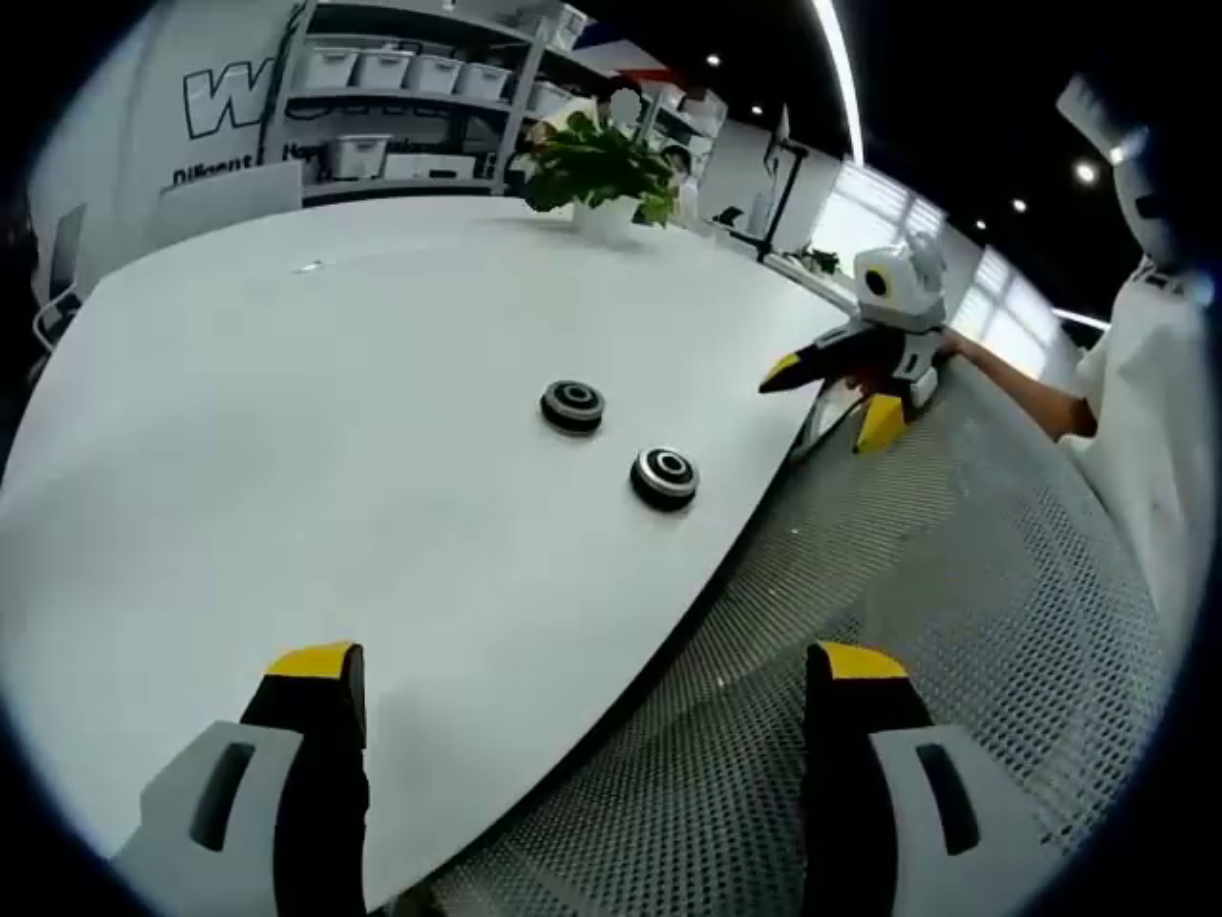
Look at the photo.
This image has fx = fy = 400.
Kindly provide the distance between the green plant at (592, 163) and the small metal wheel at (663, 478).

80.1 cm

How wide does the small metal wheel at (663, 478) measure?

4.1 cm

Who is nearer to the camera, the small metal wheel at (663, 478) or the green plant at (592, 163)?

the small metal wheel

